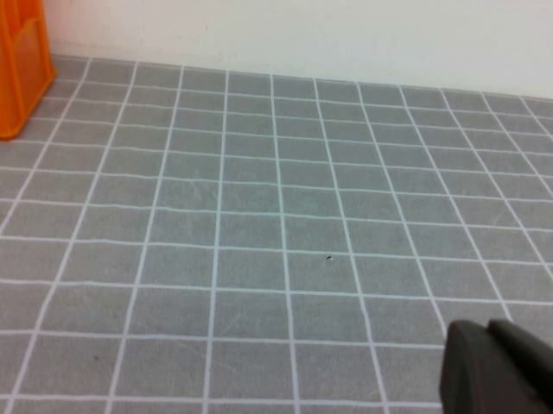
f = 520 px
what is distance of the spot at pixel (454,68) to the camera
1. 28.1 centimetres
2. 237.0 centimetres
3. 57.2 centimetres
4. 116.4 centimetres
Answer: 3
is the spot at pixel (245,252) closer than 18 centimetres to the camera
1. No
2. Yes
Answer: 1
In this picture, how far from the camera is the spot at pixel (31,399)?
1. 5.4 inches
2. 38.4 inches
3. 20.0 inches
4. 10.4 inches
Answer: 4
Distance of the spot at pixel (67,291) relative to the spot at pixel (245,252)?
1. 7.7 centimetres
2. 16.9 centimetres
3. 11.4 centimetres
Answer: 3
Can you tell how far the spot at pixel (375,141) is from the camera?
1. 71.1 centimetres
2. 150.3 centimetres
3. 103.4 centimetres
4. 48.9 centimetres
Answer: 4
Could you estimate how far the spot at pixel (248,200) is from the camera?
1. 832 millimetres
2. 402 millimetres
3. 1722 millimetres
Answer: 2
